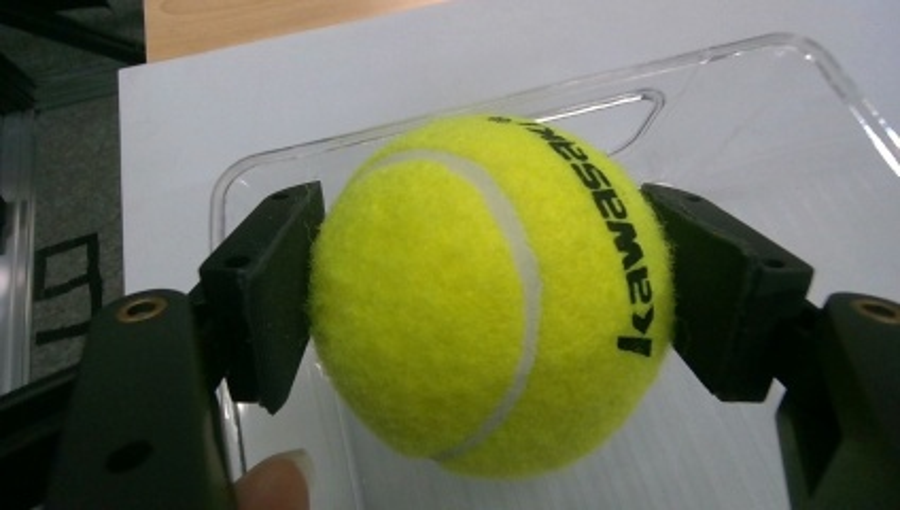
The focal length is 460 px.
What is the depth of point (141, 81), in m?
0.215
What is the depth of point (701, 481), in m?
0.145
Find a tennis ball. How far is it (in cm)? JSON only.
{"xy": [491, 307], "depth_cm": 7.4}
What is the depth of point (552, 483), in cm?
14.4
